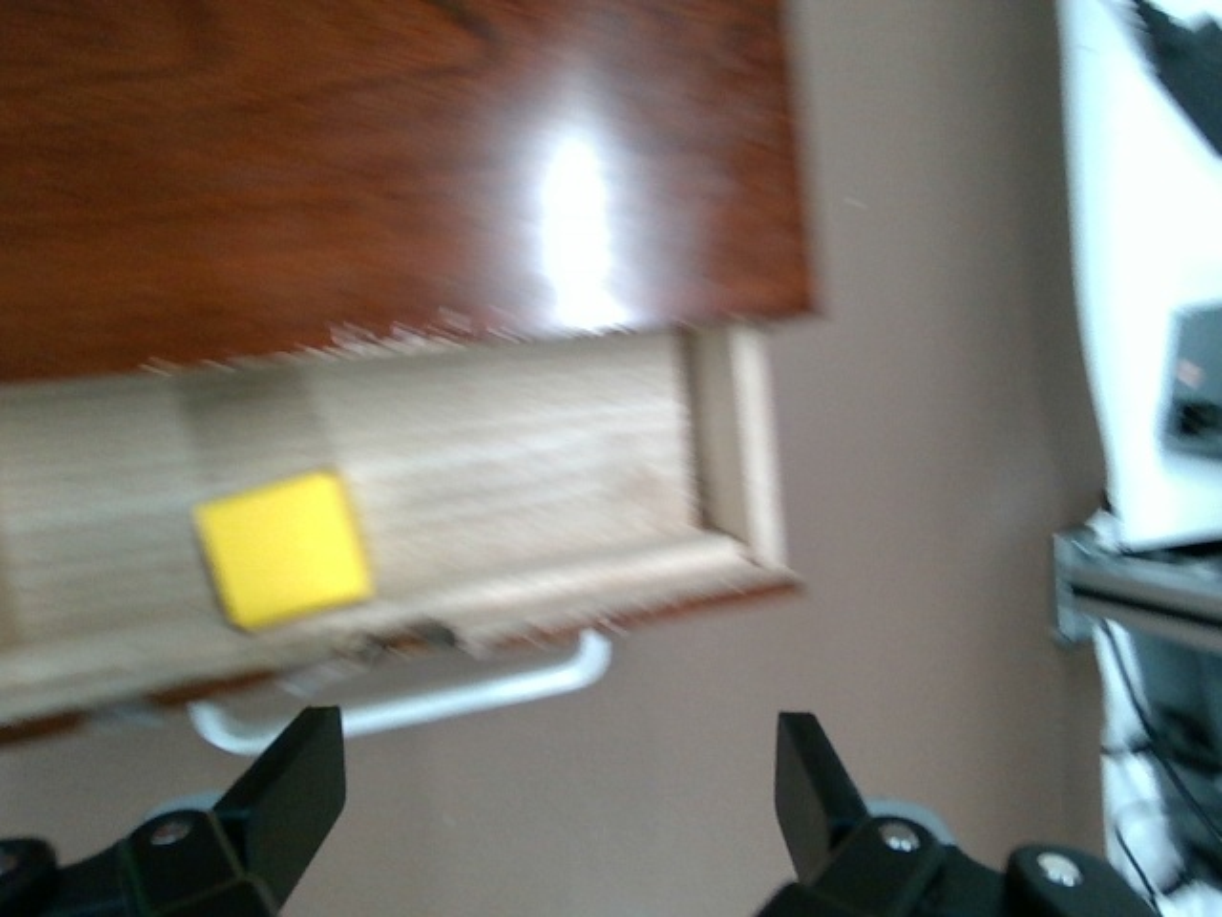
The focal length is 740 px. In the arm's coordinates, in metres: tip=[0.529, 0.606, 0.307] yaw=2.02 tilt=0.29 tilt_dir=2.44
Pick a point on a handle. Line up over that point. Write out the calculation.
Handle: pixel (485, 682)
Spot straight below the gripper: (499, 614)
Error right in the image ≈ -0.003 m
Error up in the image ≈ -0.036 m
Image right, in the arm's axes = (cos(yaw), sin(yaw)) = (cos(2.02), sin(2.02)) = (-0.434, 0.901)
Image up, in the arm's axes = (-sin(yaw), cos(yaw)) = (-0.901, -0.434)
Move = error right × image right + error up × image up = -0.003 × (-0.434, 0.901) + (-0.036) × (-0.901, -0.434) = (0.034, 0.013) m
Target = tip + move = (0.529, 0.606) + (0.034, 0.013) = (0.563, 0.619) m
Distance to move = √(0.034² + 0.013²) = 0.036 m
Already lined up (within 0.02 m)? 0.036 ≥ 0.02, so no
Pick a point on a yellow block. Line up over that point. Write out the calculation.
Yellow block: pixel (281, 543)
Spot straight below the gripper: (499, 614)
Error right in the image ≈ -0.083 m
Error up in the image ≈ 0.028 m
Image right, in the arm's axes = (cos(yaw), sin(yaw)) = (cos(2.02), sin(2.02)) = (-0.434, 0.901)
Image up, in the arm's axes = (-sin(yaw), cos(yaw)) = (-0.901, -0.434)
Move = error right × image right + error up × image up = -0.083 × (-0.434, 0.901) + 0.028 × (-0.901, -0.434) = (0.011, -0.087) m
Target = tip + move = (0.529, 0.606) + (0.011, -0.087) = (0.540, 0.519) m
Distance to move = √(0.011² + (-0.087)²) = 0.088 m
Already lined up (within 0.02 m)? 0.088 ≥ 0.02, so no
